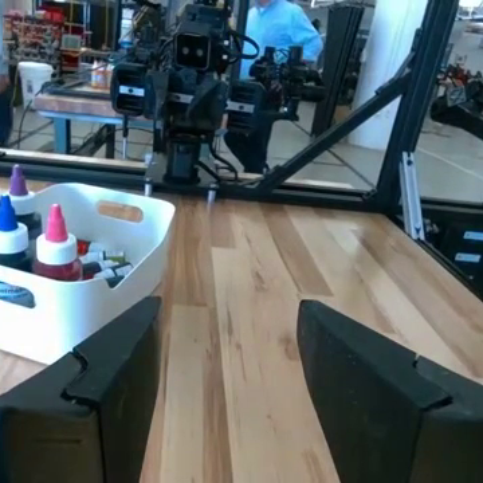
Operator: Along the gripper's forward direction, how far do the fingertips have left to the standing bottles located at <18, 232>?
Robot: 208 mm
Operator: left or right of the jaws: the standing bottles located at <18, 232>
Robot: left
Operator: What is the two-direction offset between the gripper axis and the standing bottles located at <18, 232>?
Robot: left by 145 mm and down by 44 mm
